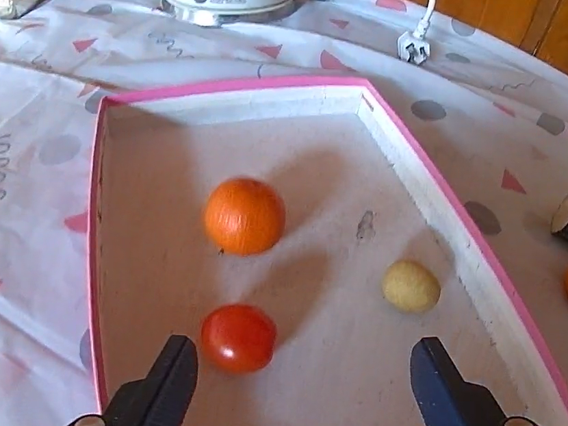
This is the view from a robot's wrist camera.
Question: For a viewer looking at a mirror reflection of this photo, which item sits on the right-hand side, the red tomato at (237, 338) or the small yellowish fruit at (411, 287)?
A: the small yellowish fruit B: the red tomato
Answer: B

Question: To bring the red tomato at (237, 338) into the middle of the view after focusing on the small yellowish fruit at (411, 287), should I tell the operator to pan right or left?
A: left B: right
Answer: A

